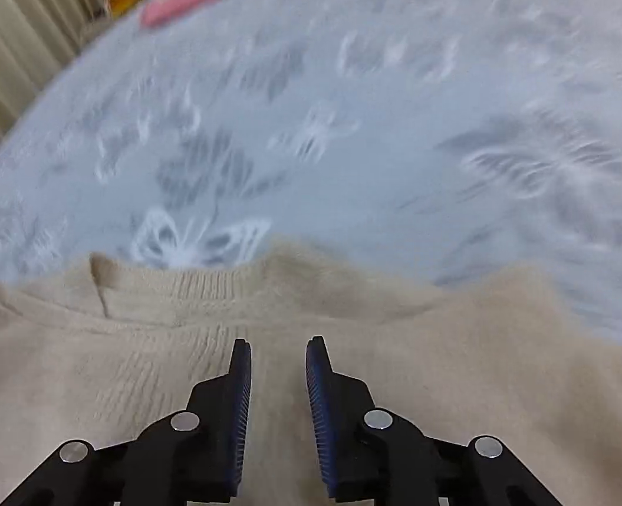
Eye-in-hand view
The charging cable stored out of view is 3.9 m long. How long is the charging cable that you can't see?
3.9 m
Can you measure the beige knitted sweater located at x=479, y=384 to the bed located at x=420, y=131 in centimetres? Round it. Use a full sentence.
Taking depth into account, the beige knitted sweater located at x=479, y=384 and the bed located at x=420, y=131 are 19 cm apart.
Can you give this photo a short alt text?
A robot gripper reaches over a beige knitted garment spread on a blue butterfly-patterned cover.
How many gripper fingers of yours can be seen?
Two
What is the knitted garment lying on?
A pale blue patterned sheet
